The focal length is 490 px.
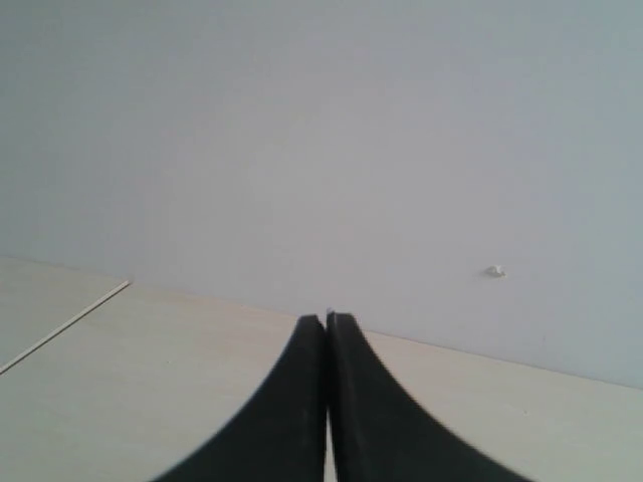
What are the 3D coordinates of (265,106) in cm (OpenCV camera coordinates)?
(-7.1, -14.8, 65.4)

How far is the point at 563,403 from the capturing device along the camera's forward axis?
624 millimetres

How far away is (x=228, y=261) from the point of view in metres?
0.740

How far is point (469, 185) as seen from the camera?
2.093ft

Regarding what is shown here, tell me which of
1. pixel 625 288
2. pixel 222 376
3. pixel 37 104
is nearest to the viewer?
pixel 222 376

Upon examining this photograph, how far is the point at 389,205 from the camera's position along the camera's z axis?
667 millimetres

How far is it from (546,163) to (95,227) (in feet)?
2.117

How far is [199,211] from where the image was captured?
723 millimetres

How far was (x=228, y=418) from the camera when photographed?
1.654ft

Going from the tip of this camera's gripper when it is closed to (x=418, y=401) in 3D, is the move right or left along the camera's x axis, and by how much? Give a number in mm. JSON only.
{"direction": "right", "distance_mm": 114}

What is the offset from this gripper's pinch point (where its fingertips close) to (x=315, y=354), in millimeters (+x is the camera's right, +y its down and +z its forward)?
(-2, -6, -25)

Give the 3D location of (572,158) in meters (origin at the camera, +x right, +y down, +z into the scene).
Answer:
(0.306, -0.074, 0.605)

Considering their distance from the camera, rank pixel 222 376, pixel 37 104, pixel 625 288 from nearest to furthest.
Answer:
pixel 222 376, pixel 625 288, pixel 37 104

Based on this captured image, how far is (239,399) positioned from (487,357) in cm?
36.9

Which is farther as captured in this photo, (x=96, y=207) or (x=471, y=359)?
(x=96, y=207)

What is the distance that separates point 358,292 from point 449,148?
24.2cm

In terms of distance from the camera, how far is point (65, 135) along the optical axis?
0.723 m

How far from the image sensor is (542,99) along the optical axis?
590 millimetres

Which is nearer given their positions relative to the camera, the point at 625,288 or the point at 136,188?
the point at 625,288

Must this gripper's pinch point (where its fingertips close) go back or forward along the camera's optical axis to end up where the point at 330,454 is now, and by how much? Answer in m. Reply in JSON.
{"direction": "forward", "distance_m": 0.329}

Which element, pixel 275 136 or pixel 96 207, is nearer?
pixel 275 136

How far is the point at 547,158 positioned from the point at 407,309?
10.82 inches

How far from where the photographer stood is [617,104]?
0.578 metres

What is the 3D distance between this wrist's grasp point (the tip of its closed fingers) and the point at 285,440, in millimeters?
52

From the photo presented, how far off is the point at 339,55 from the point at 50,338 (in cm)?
49.2

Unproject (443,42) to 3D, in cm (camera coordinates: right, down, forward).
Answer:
(14.7, -20.9, 59.0)

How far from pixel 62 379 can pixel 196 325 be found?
18.5 centimetres
